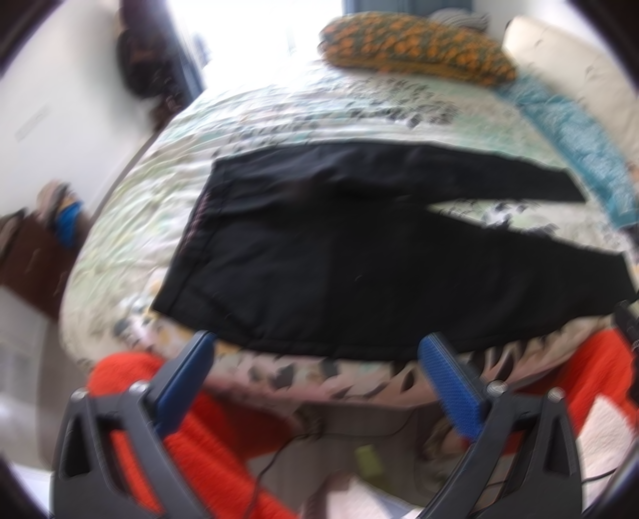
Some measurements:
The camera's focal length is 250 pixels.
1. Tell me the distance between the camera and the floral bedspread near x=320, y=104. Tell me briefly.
Close to 0.611 meters.
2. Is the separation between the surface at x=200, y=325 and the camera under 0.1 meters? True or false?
false
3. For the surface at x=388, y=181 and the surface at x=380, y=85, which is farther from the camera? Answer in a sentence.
The surface at x=380, y=85 is farther.
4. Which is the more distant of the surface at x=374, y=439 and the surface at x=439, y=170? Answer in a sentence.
The surface at x=374, y=439 lies farther out.
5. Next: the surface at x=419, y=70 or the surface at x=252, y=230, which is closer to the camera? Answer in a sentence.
I'd say the surface at x=252, y=230.
